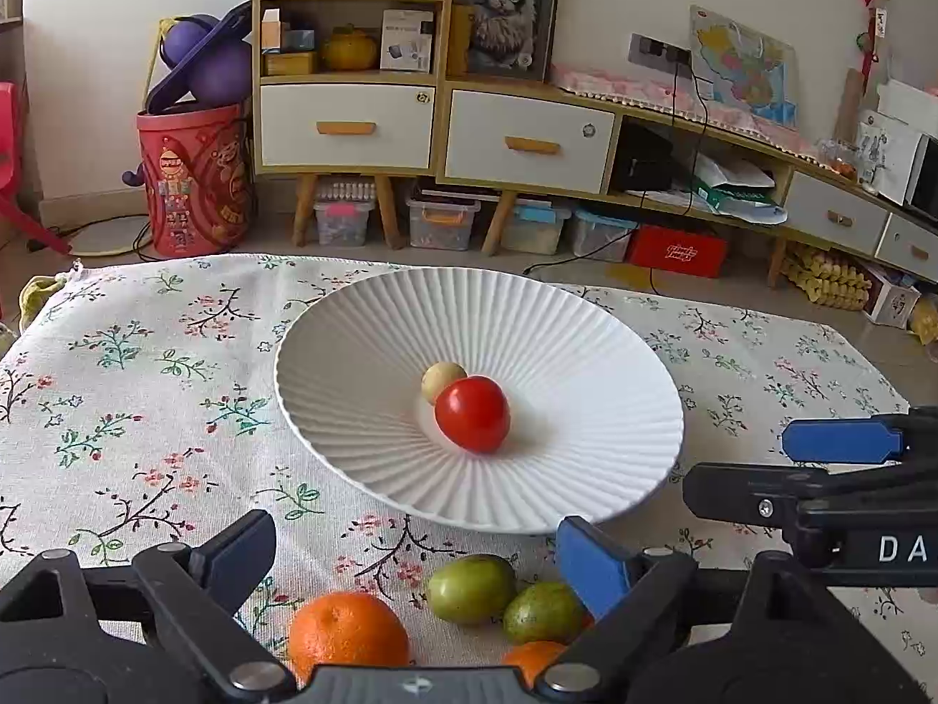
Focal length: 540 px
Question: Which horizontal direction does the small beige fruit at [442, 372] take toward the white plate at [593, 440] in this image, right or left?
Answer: right

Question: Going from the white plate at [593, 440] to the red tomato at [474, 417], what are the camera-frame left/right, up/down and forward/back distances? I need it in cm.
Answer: left 6.2cm / up 1.2cm / back 0.5cm

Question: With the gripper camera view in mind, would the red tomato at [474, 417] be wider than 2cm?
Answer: yes

